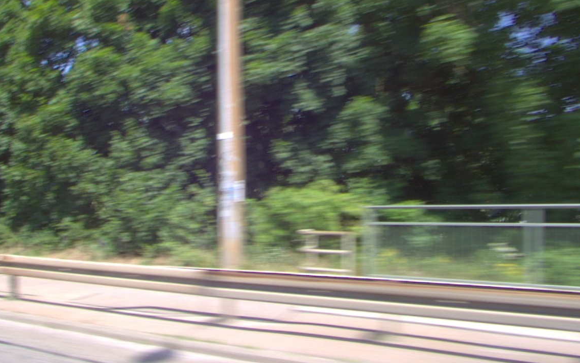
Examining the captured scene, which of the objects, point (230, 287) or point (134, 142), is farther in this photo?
point (134, 142)

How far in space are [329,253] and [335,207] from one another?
3.68 ft

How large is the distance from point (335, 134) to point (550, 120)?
4.04 meters

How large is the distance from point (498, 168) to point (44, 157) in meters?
11.5

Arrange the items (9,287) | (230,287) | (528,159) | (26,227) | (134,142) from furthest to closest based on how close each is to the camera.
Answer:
(26,227)
(134,142)
(528,159)
(9,287)
(230,287)

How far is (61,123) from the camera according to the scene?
42.5 feet

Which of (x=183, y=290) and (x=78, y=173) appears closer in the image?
(x=183, y=290)

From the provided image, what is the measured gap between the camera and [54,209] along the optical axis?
13094 mm

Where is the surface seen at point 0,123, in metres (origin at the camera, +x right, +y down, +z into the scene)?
(-8.59, -1.68, 13.97)

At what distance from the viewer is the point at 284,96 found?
445 inches

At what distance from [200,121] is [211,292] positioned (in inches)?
291

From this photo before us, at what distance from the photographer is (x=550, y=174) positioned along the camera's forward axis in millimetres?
10300

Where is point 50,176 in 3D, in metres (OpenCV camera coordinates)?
(-6.53, -0.14, 12.97)

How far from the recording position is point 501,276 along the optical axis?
8.22 m

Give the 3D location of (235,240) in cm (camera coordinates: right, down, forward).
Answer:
(-118, 120, 1060)

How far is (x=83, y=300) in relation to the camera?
25.1 ft

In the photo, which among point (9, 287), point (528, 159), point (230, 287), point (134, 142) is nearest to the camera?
point (230, 287)

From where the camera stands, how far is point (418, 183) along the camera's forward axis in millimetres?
16095

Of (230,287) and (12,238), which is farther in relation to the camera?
(12,238)

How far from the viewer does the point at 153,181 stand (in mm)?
12009

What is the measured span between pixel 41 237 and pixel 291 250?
730 cm

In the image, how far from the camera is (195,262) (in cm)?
1042

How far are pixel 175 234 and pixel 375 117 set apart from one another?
16.8ft
